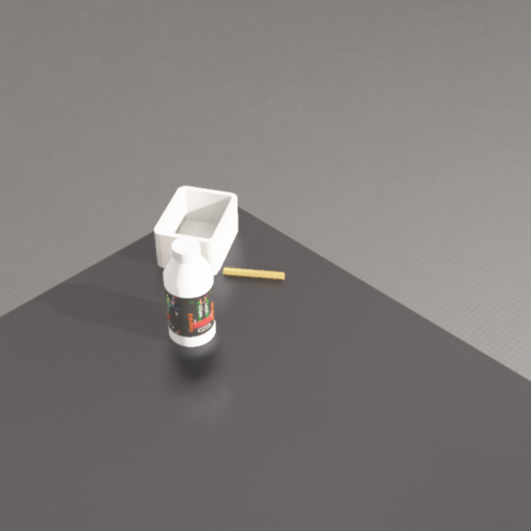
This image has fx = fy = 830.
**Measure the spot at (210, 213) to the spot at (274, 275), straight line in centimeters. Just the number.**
14.3

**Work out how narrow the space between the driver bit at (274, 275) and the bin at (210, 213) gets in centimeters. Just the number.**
0.8

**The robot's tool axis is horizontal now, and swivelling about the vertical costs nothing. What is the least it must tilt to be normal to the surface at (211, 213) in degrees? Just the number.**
0

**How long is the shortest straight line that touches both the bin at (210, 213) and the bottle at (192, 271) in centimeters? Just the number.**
7.2

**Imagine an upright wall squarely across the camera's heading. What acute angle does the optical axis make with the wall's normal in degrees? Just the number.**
40

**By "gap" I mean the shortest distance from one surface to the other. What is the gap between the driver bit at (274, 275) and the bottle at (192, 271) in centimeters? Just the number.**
7.5

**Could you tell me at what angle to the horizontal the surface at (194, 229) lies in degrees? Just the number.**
0

